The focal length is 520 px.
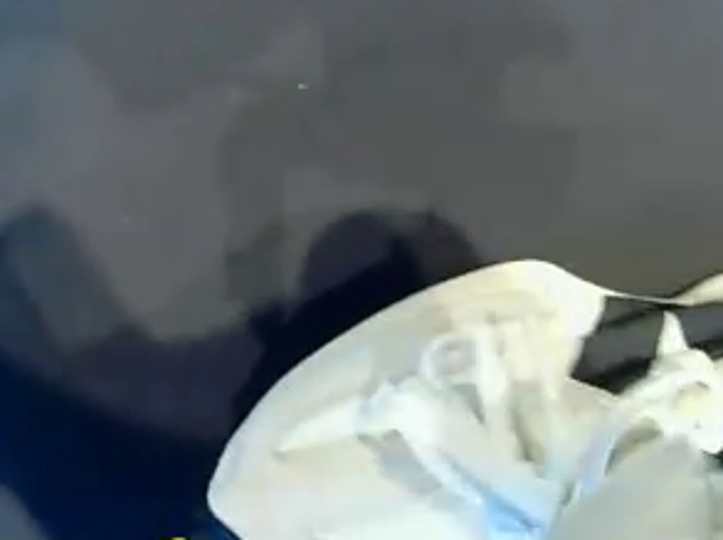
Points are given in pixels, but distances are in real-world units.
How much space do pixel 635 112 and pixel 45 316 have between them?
10.45 inches

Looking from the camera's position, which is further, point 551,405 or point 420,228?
point 420,228

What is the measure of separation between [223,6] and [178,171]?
7.6cm

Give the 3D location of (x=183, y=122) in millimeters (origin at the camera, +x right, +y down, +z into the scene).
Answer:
(-70, -61, 195)

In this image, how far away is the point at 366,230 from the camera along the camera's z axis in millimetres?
194

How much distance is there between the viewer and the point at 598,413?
0.117 meters

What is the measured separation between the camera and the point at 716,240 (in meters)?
0.200

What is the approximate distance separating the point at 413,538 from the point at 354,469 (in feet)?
0.079

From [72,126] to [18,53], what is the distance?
0.197 feet

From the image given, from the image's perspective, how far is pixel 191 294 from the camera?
0.191 metres

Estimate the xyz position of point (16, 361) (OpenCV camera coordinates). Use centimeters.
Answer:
(-14.8, 3.3, 18.6)

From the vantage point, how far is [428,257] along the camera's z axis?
195 millimetres

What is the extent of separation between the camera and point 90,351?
0.616 feet

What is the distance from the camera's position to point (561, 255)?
0.646ft

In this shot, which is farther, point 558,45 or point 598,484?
point 558,45

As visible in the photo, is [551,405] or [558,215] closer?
[551,405]

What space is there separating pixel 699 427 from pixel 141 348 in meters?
0.190

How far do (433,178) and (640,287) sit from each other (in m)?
0.098

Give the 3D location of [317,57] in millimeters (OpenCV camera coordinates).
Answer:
(-18, -86, 198)

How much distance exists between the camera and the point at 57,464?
18.4 centimetres

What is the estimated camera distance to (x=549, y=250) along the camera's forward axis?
19.7 centimetres
